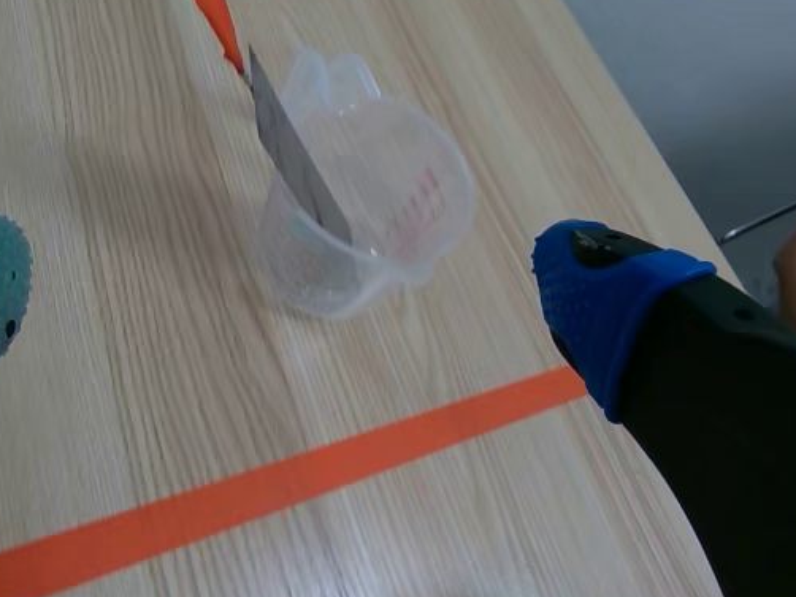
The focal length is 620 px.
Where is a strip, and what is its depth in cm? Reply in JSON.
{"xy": [11, 578], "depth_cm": 21.9}
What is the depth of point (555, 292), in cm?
10.8
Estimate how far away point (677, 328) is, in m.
0.081
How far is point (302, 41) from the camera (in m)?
0.419
